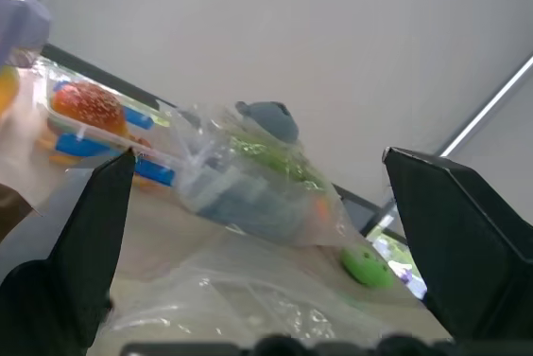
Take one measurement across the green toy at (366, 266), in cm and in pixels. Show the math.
Actual size ≈ 5.5 cm
Opposite edges: (355, 279), (377, 255)
Apparent size = sqrt((377 - 355)^2 + (279 - 255)^2) = 33 px
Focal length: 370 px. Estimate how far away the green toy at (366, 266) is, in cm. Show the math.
Depth = focal length * actual size / apparent size = 370 * 5.5 / 33 = 61.7 cm
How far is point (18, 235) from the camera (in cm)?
6.5
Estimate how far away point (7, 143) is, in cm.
35.8
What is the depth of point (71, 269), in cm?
6.7
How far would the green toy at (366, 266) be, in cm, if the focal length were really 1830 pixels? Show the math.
Depth = focal length * actual size / apparent size = 1830 * 5.5 / 33 = 305.0 cm
